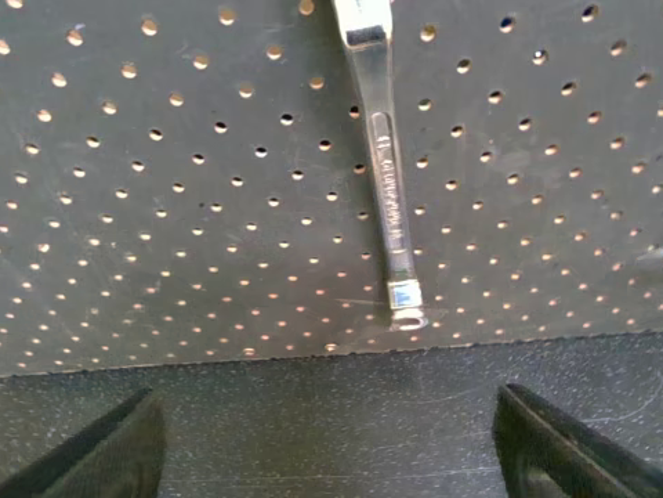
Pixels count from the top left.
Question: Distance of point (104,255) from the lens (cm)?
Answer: about 21.9 centimeters

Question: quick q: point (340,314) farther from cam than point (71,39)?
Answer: yep

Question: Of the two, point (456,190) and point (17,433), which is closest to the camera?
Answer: point (456,190)

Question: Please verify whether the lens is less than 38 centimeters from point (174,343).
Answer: yep

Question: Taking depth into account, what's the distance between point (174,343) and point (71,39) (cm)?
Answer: about 18.4 centimeters

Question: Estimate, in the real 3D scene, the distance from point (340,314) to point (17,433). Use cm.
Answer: about 22.4 centimeters

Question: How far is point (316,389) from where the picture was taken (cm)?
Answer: about 27.9 centimeters

